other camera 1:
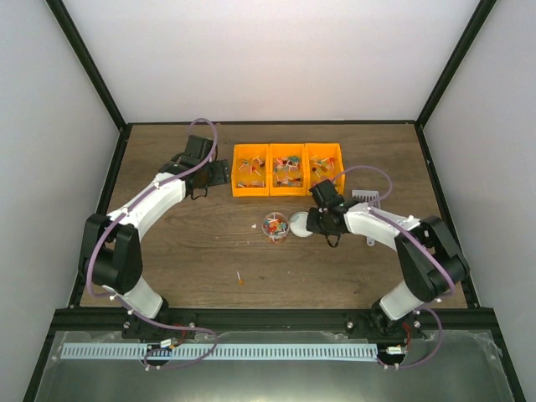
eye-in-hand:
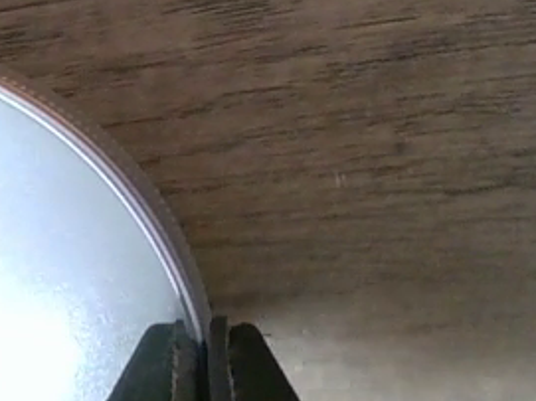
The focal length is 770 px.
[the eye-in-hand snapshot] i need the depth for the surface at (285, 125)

About 11.2 cm.

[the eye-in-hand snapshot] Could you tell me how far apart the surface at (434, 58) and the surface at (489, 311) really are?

About 3.7 cm.

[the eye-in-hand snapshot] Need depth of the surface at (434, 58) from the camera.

About 10.7 cm.

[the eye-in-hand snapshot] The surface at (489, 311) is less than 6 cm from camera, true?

No.

